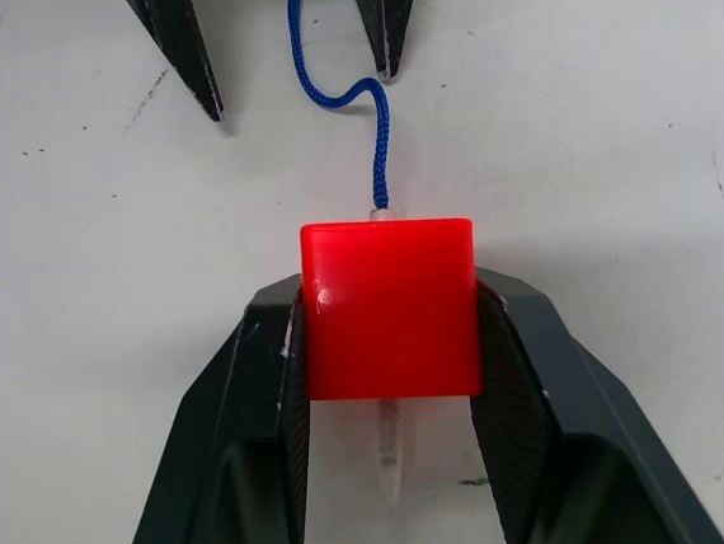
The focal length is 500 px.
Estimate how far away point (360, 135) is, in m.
0.12
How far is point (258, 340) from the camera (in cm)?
7.1
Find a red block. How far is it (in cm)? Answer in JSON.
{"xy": [388, 285], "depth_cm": 8.2}
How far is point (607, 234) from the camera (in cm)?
10.5
